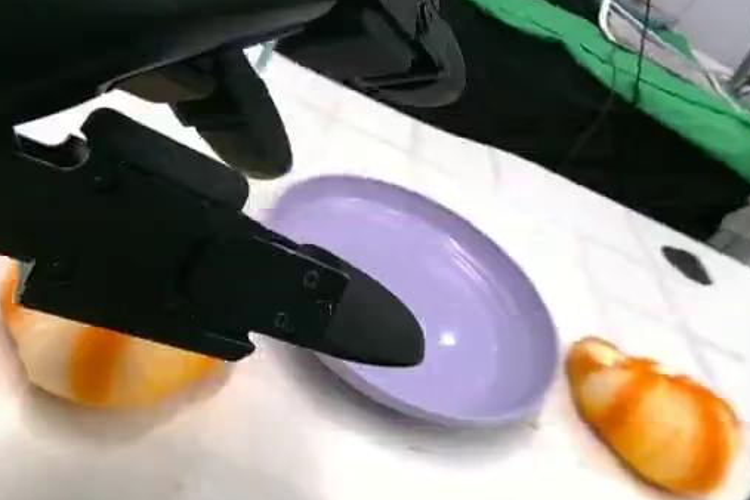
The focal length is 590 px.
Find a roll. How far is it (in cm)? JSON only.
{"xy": [93, 355], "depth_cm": 22.2}
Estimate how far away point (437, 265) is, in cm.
41.8
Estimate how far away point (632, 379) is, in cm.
34.3
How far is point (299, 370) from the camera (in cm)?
29.9
